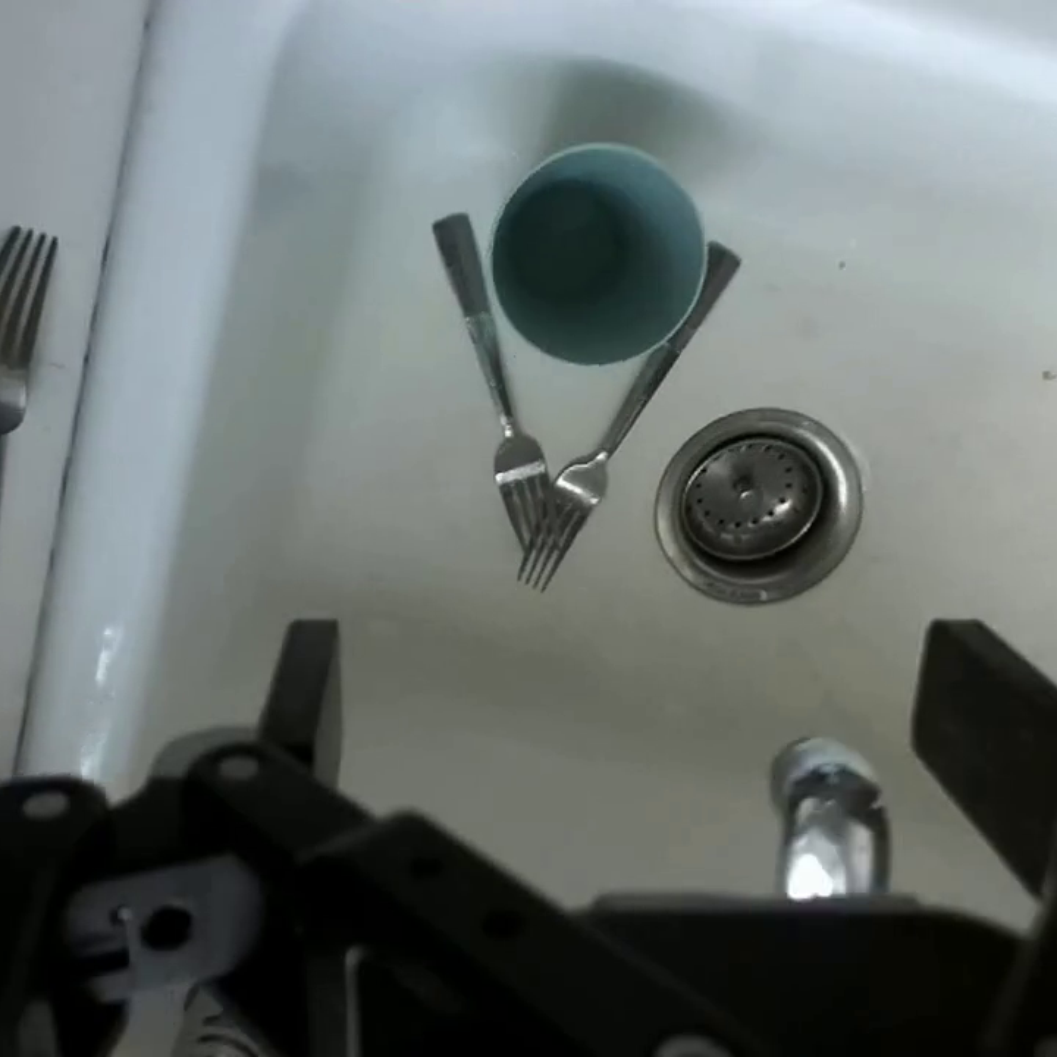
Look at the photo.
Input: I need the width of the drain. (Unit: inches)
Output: 4.5 inches.
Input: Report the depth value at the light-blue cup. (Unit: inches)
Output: 21.1 inches.
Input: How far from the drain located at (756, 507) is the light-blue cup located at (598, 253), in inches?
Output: 7.1 inches.
